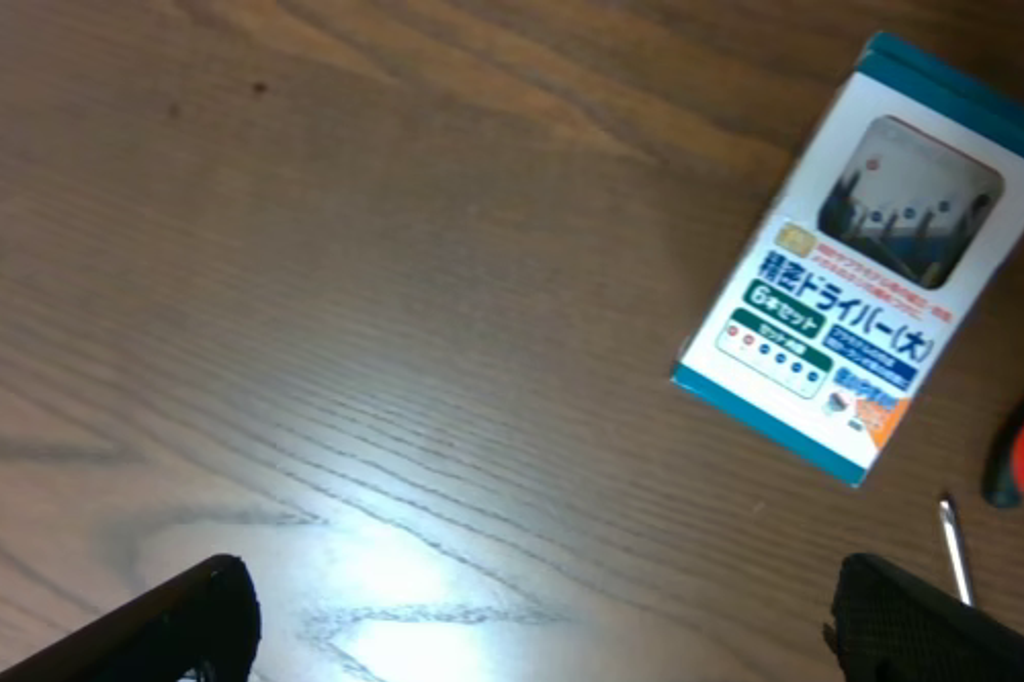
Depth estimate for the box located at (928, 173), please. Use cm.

22.3 cm

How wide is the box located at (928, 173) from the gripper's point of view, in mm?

74 mm

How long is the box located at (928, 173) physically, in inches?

5.6 in

